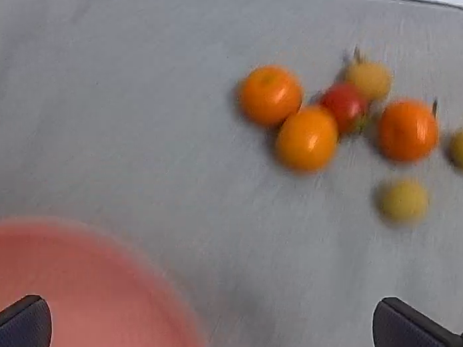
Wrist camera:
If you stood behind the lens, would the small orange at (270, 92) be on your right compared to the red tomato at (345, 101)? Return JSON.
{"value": "no"}
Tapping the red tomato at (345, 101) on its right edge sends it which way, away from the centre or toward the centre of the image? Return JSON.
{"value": "toward the centre"}
